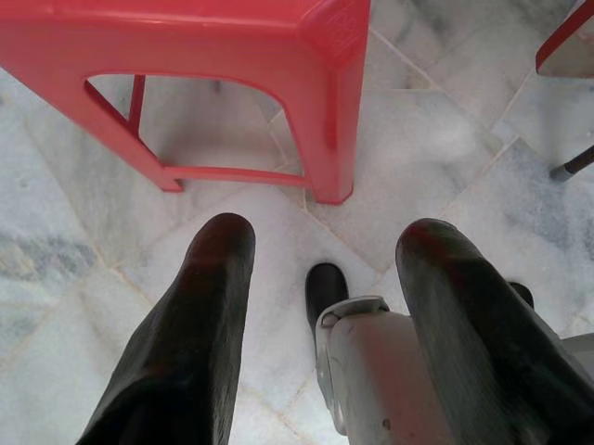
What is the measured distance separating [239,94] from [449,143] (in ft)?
1.220

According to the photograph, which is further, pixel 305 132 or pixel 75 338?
pixel 75 338

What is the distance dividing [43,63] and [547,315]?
744 millimetres

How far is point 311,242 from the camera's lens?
2.110ft

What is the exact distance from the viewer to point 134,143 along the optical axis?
433 millimetres

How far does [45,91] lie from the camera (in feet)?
1.021

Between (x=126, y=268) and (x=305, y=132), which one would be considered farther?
(x=126, y=268)

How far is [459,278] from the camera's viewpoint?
74 millimetres

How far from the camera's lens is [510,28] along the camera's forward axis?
65.5 cm

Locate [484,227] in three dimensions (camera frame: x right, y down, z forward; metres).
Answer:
(0.313, 0.006, 0.637)

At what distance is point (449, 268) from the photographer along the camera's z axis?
0.255 ft

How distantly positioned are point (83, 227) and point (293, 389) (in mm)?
456

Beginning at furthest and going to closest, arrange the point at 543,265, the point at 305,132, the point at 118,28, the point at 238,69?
the point at 543,265 → the point at 305,132 → the point at 238,69 → the point at 118,28

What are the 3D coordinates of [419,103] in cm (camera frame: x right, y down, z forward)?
(20.8, -20.9, 65.4)

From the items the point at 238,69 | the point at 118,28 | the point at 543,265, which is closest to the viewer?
the point at 118,28

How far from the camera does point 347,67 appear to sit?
24.1 centimetres

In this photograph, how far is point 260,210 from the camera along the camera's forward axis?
0.648 m

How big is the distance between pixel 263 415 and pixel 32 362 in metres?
0.408

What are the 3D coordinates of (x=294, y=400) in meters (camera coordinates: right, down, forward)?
(-0.008, 0.295, 0.631)

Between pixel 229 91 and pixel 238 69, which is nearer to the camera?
pixel 238 69

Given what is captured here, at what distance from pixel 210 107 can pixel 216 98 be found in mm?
18

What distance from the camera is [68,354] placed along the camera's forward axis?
0.649 meters

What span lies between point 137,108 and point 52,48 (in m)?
0.311
